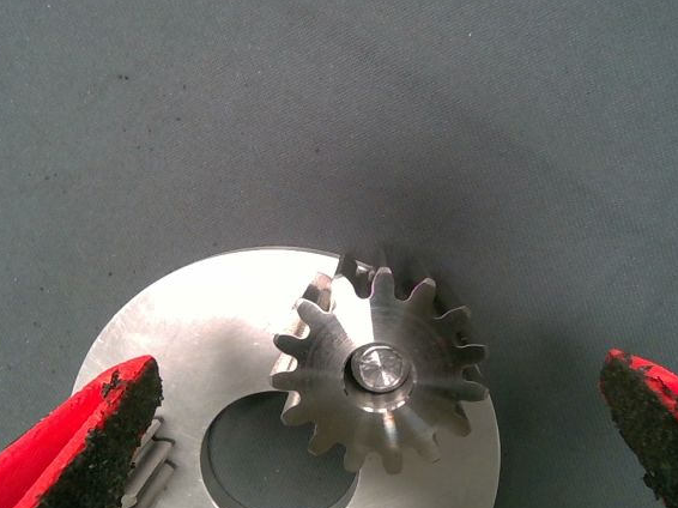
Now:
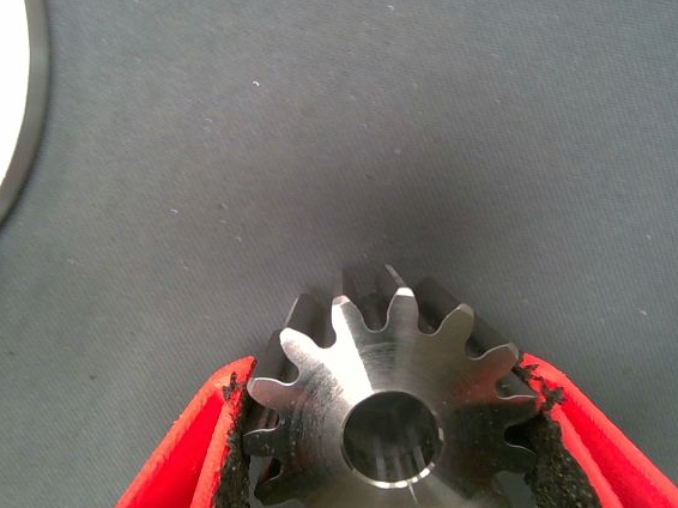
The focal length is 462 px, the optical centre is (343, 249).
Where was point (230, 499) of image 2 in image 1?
on the gripper
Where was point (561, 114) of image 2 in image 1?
out of view
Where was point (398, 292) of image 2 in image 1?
moved
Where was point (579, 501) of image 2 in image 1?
on the gripper
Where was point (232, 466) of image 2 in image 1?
on the gripper
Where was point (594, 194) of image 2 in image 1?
out of view
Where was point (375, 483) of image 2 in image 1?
moved
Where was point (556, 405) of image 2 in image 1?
on the gripper
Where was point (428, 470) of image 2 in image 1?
moved
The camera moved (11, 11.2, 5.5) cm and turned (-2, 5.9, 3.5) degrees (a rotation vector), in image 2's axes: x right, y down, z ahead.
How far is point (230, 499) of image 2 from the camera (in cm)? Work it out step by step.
Same point in image 1: it moves with the camera, so can't triangulate
Depth ≈ 6.9 cm
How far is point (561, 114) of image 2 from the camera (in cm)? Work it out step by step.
Same point in image 1: out of view, so can't triangulate
Depth ≈ 11.6 cm
